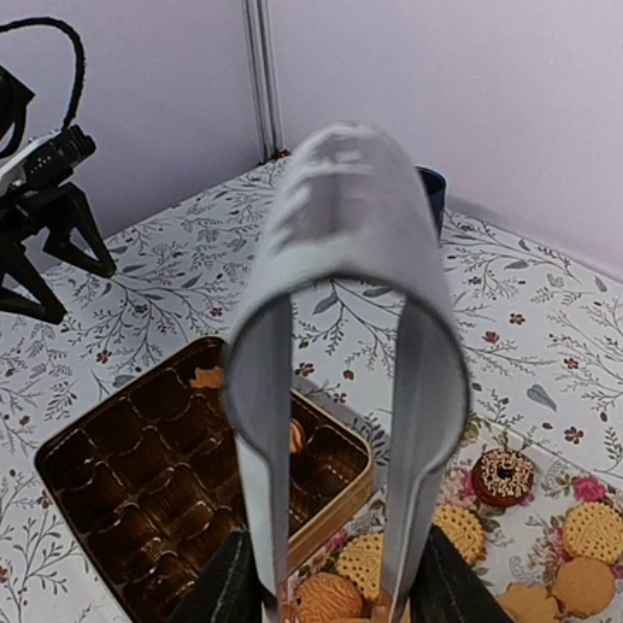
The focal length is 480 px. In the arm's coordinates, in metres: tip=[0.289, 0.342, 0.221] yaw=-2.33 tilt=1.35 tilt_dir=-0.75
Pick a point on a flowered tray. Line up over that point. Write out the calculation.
Flowered tray: pixel (527, 552)
Spot straight below the gripper: below the picture
Offset right in the picture ≈ 0.113 m
Offset up in the picture ≈ 0.070 m
Picture right, in the arm's axes = (cos(yaw), sin(yaw)) = (cos(-2.33), sin(-2.33)) = (-0.688, -0.725)
Picture up, in the arm's axes = (-sin(yaw), cos(yaw)) = (0.725, -0.688)
Move = offset right * picture right + offset up * picture up = 0.113 * (-0.688, -0.725) + 0.070 * (0.725, -0.688) = (-0.027, -0.130) m
New position = tip + move = (0.289, 0.342) + (-0.027, -0.130) = (0.262, 0.212) m
Distance to move = sqrt((-0.027)^2 + (-0.130)^2) = 0.133 m
Already lined up (within 0.02 m)? 0.133 >= 0.02, so no
